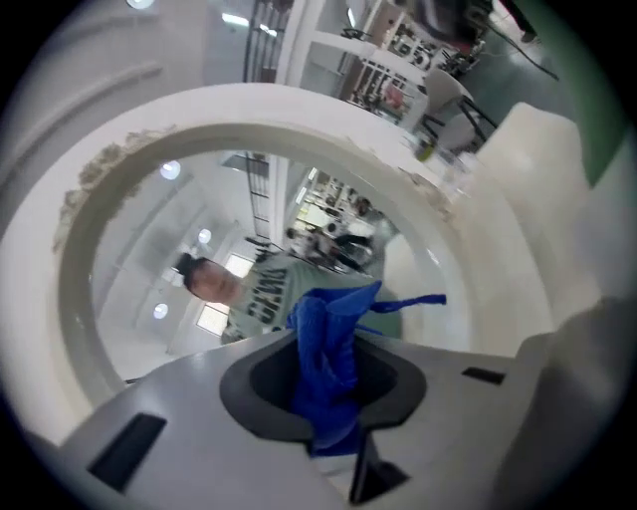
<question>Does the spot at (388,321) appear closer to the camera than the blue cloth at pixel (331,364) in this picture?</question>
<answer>No</answer>
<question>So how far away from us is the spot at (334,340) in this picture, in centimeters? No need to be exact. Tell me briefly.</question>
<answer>The camera is separated from the spot at (334,340) by 9 cm.</answer>
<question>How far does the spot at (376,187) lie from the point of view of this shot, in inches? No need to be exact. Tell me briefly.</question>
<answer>The spot at (376,187) lies at roughly 10 in from the camera.</answer>
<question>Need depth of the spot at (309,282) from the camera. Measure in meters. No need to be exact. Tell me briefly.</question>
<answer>From the viewpoint of this photo, the spot at (309,282) is 0.55 m away.</answer>
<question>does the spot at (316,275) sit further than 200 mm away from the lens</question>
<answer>Yes</answer>
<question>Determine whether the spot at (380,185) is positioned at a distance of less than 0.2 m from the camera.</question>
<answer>No</answer>
